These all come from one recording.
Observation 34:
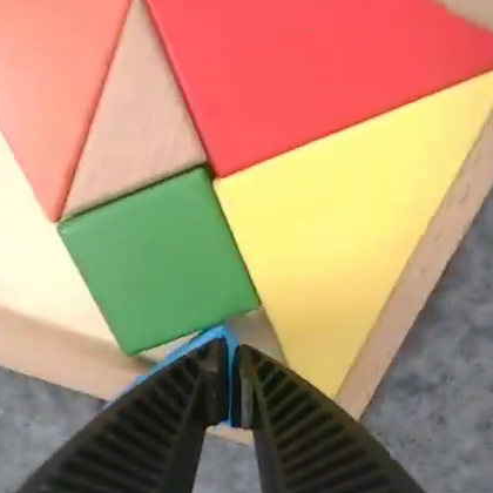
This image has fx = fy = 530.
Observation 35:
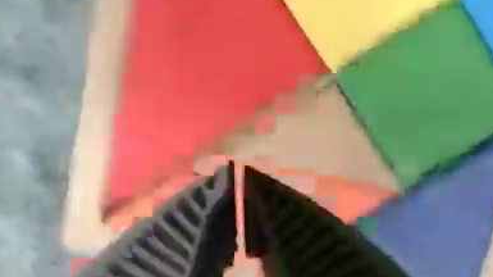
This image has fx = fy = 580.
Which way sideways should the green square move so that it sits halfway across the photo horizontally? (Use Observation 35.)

left

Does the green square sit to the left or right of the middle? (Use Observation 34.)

left

